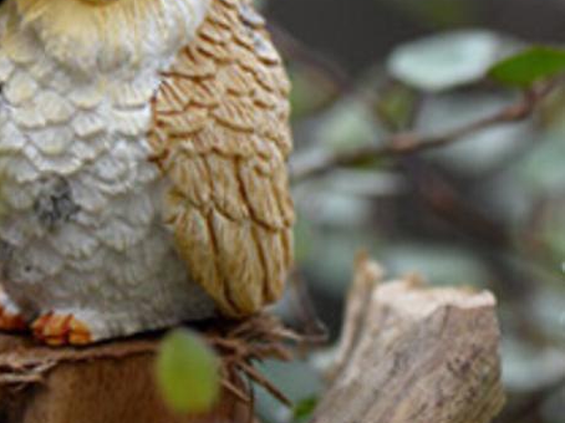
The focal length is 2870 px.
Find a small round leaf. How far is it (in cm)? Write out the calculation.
Location: (446, 60)
Endpoints: (390, 70), (503, 47)
Size in pixels = √((503 - 390)² + (70 - 47)²) = 115 px
Physical size ≈ 1.1 cm
Depth = focal length × physical size / size in pixels = 2870 × 1.1 / 115 = 27.5 cm
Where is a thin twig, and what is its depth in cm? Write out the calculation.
Location: (429, 138)
Endpoints: (293, 176), (551, 88)
Size in pixels = √((551 - 293)² + (176 - 88)²) = 273 px
Physical size ≈ 2.6 cm
Depth = focal length × physical size / size in pixels = 2870 × 2.6 / 273 = 27.3 cm
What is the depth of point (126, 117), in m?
0.22
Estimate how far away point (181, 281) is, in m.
0.22
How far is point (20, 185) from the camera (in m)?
0.22
